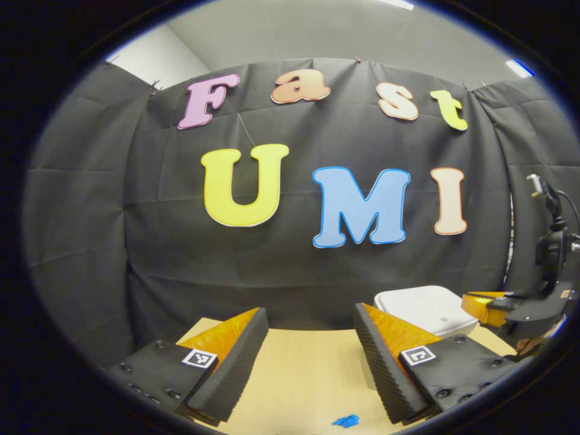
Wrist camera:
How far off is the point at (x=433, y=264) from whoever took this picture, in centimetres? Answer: 63.4 cm
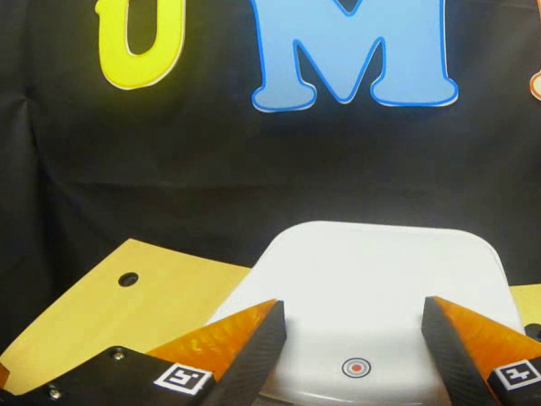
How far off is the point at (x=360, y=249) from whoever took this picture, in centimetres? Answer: 24.4 cm
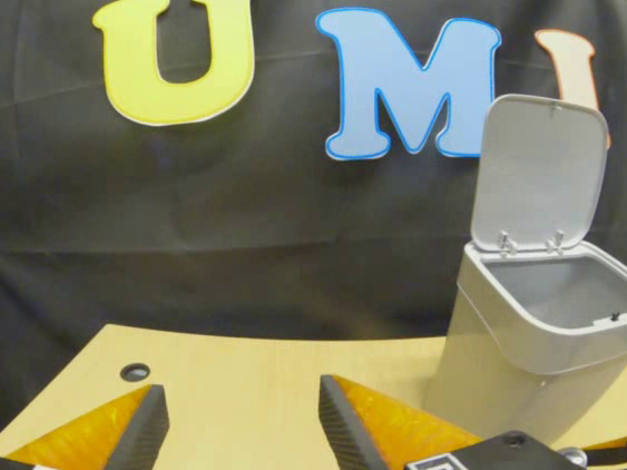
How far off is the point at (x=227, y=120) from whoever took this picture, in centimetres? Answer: 61.9 cm
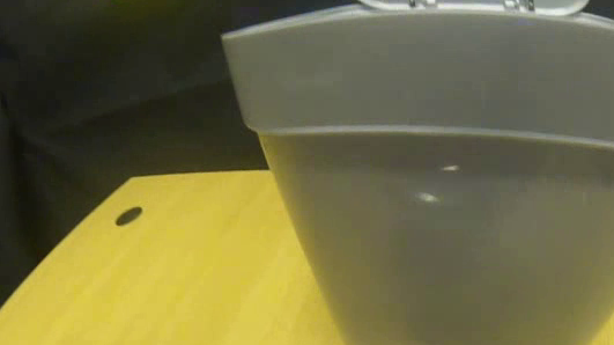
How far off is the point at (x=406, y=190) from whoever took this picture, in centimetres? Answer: 14.7 cm
